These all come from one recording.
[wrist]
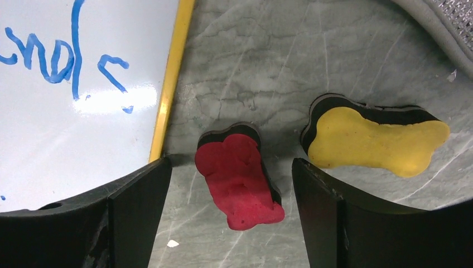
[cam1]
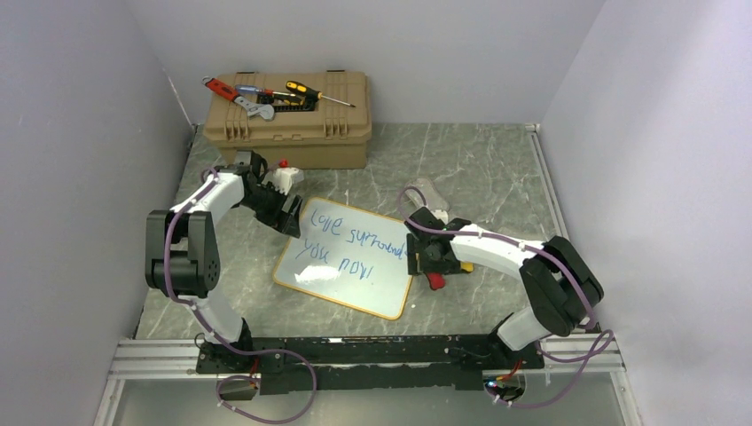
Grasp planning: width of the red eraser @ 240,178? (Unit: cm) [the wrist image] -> 3.3 cm
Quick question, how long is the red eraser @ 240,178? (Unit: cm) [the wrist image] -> 6.0 cm
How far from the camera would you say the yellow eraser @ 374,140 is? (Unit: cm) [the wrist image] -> 12.6 cm
